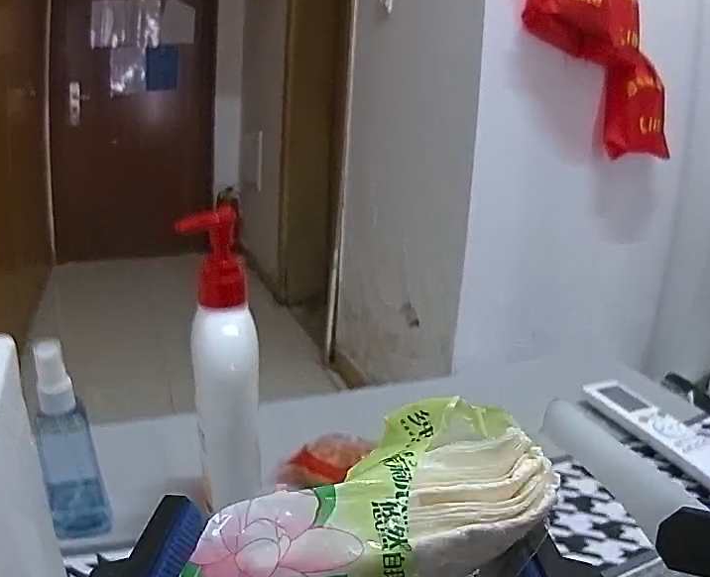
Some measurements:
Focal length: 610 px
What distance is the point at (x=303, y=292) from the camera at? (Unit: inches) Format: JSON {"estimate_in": 117.5}
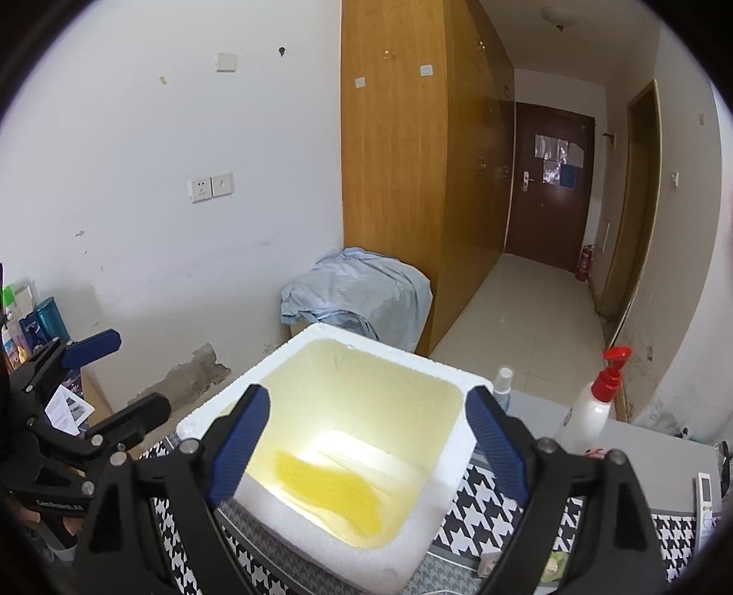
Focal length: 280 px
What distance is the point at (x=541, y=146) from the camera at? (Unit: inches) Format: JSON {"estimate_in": 96.4}
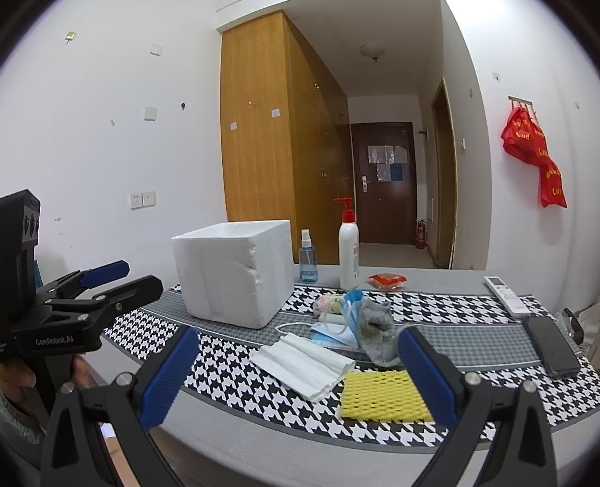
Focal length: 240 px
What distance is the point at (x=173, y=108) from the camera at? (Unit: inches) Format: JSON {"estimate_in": 48.0}
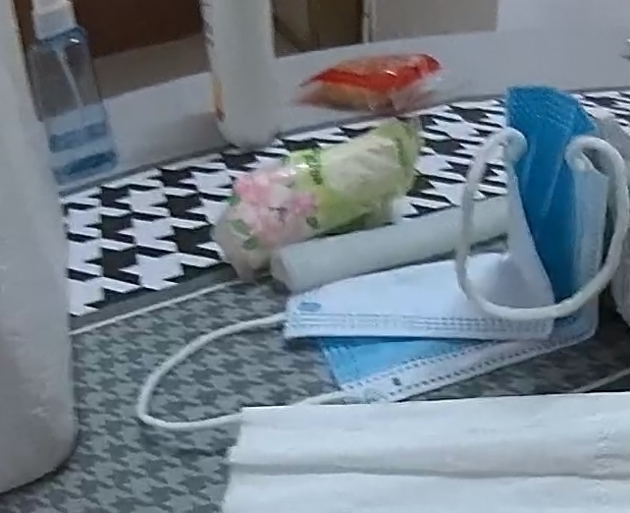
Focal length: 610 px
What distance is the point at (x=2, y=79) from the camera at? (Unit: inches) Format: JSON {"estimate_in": 7.7}
